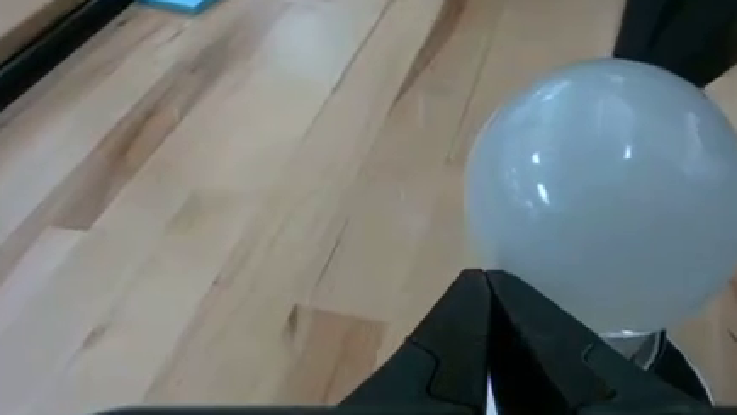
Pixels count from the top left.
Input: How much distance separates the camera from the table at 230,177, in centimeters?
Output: 32.9 centimeters or so.
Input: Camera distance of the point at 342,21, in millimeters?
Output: Somewhere near 429 millimeters.
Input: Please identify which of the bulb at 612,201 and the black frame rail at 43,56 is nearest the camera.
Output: The bulb is the nearer one.
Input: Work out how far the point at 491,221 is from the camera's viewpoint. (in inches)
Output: Looks like 4.5 inches.
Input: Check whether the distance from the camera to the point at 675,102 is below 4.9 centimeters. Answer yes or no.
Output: No.
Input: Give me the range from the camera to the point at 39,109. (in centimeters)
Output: Roughly 41.8 centimeters from the viewpoint.
